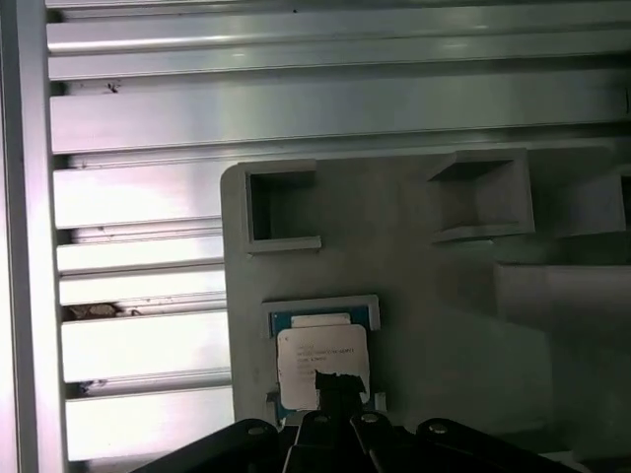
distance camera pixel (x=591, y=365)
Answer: 208 mm
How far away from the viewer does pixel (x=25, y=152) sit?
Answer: 203 mm
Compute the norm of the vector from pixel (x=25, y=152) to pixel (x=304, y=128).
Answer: 147 mm
